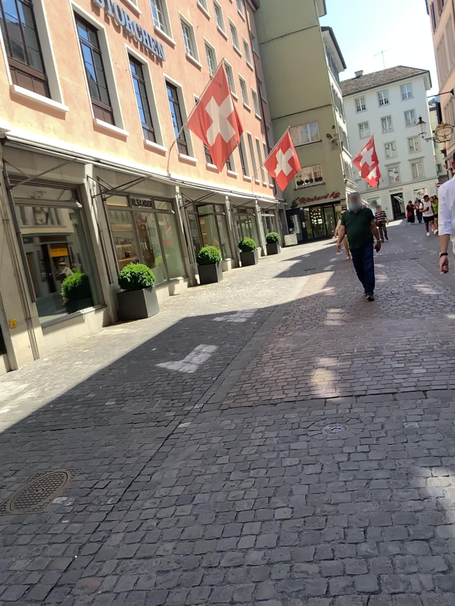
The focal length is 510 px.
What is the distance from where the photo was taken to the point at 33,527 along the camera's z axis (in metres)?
2.74

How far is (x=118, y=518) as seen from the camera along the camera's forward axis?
8.75 ft

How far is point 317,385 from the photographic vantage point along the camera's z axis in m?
4.16

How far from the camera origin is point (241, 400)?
4.17 meters

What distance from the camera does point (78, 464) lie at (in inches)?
136

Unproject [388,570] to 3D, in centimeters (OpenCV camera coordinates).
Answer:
(60, 100, 189)

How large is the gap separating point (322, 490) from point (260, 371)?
7.76 feet

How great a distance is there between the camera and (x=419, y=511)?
7.29 feet

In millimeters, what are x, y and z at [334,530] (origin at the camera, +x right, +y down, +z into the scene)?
(456, 989, 2188)

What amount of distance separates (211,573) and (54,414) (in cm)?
293

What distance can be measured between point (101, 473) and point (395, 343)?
2990mm

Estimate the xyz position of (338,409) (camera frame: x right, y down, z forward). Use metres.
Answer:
(0.78, 0.76, 3.57)

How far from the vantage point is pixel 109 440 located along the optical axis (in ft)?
12.4

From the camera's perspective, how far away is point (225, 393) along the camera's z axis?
14.6 feet

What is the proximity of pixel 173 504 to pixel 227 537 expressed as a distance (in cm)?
49

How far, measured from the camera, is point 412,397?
352cm
